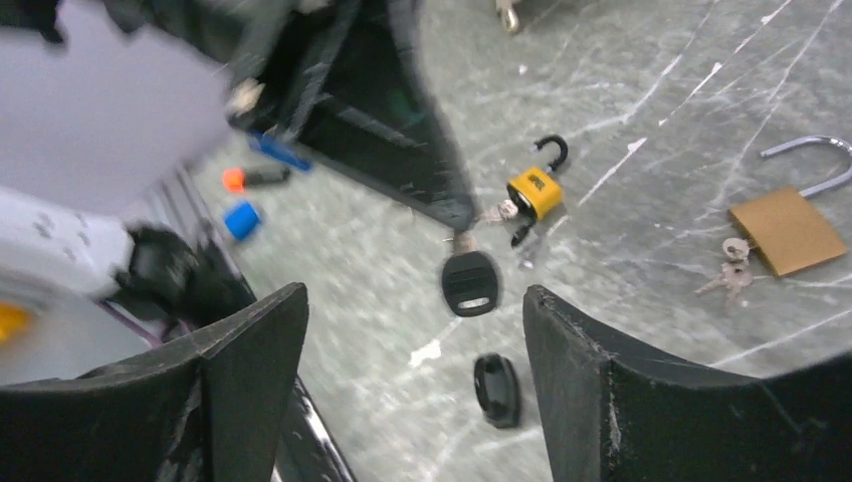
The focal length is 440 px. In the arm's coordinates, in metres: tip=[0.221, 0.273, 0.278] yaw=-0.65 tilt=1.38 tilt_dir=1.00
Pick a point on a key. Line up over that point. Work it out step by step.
Key: at (468, 273)
Spot straight below the gripper: (541, 401)
Gap right in the picture ≈ 0.007 m, after correcting for the viewing angle (in raw pixels, the point is left of the landing spot)
Gap up in the picture ≈ 0.023 m
Picture right, in the arm's axes = (cos(yaw), sin(yaw)) = (cos(-0.65), sin(-0.65)) = (0.796, -0.605)
Picture up, in the arm's axes = (-sin(yaw), cos(yaw)) = (0.605, 0.796)
Move = gap right × picture right + gap up × picture up = 0.007 × (0.796, -0.605) + 0.023 × (0.605, 0.796) = (0.019, 0.014) m
Goal = tip + move = (0.221, 0.273) + (0.019, 0.014) = (0.240, 0.287) m
Distance to move = √(0.019² + 0.014²) = 0.024 m
Lined up to begin with (within 0.02 m)? 0.024 ≥ 0.02, so no
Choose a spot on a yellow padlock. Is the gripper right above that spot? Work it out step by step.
Yellow padlock: at (534, 190)
Spot straight below the gripper: (541, 401)
Gap right in the picture ≈ 0.019 m
Gap up in the picture ≈ 0.192 m
Picture right, in the arm's axes = (cos(yaw), sin(yaw)) = (cos(-0.65), sin(-0.65)) = (0.796, -0.605)
Picture up, in the arm's axes = (-sin(yaw), cos(yaw)) = (0.605, 0.796)
Move = gap right × picture right + gap up × picture up = 0.019 × (0.796, -0.605) + 0.192 × (0.605, 0.796) = (0.131, 0.141) m
Goal = tip + move = (0.221, 0.273) + (0.131, 0.141) = (0.352, 0.414) m
Distance to move = √(0.131² + 0.141²) = 0.192 m
Lined up (within 0.02 m)? 0.192 ≥ 0.02, so no
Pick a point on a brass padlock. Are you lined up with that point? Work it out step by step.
Brass padlock: at (794, 236)
Spot straight below the gripper: (541, 401)
Gap right in the picture ≈ 0.213 m
Gap up in the picture ≈ 0.110 m
Picture right, in the arm's axes = (cos(yaw), sin(yaw)) = (cos(-0.65), sin(-0.65)) = (0.796, -0.605)
Picture up, in the arm's axes = (-sin(yaw), cos(yaw)) = (0.605, 0.796)
Move = gap right × picture right + gap up × picture up = 0.213 × (0.796, -0.605) + 0.110 × (0.605, 0.796) = (0.236, -0.041) m
Goal = tip + move = (0.221, 0.273) + (0.236, -0.041) = (0.457, 0.232) m
Distance to move = √(0.236² + (-0.041)²) = 0.240 m
Lined up (within 0.02 m)? 0.240 ≥ 0.02, so no
